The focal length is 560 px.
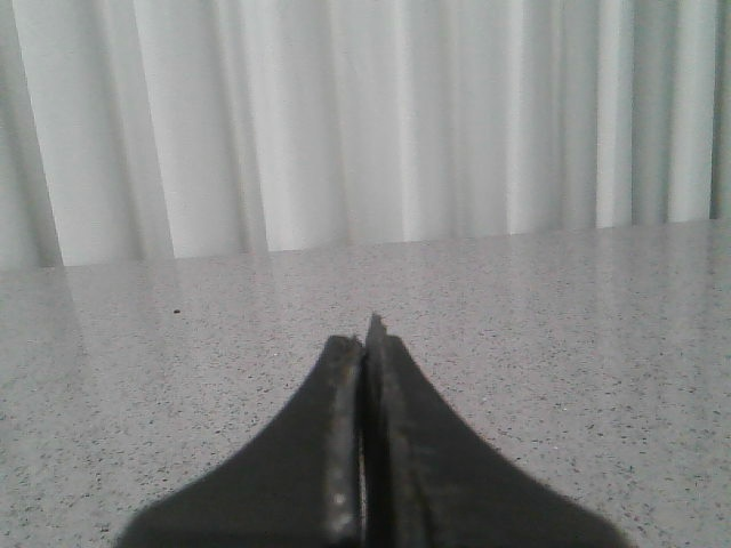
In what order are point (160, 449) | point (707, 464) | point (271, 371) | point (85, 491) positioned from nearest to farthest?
1. point (707, 464)
2. point (85, 491)
3. point (160, 449)
4. point (271, 371)

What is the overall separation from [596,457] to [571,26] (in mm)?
536

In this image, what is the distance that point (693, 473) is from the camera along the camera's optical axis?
0.255m

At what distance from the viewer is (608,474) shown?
0.260 meters

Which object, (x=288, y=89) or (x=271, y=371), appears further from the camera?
(x=288, y=89)

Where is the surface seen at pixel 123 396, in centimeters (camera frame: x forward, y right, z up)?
(38.0, -16.3, -10.0)

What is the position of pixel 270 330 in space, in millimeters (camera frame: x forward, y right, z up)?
(469, -81, -69)

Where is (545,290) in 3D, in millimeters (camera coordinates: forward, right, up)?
(501, 159, -37)

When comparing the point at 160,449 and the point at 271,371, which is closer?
the point at 160,449

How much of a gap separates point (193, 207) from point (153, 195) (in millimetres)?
54

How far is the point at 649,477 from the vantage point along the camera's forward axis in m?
0.255

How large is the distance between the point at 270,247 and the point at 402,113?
240 millimetres

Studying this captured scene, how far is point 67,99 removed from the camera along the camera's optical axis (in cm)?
67.8

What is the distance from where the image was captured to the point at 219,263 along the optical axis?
0.702 metres

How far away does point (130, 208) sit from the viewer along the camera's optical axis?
0.726m

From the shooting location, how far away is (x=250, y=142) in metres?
0.698

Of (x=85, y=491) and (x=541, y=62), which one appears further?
(x=541, y=62)

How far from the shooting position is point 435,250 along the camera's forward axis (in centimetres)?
67.2

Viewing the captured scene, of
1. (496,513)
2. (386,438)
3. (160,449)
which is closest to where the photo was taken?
(496,513)

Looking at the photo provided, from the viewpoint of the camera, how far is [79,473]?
300 millimetres

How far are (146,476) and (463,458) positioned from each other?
0.267 meters

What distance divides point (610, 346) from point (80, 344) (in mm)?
421

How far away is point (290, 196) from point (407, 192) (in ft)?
0.480
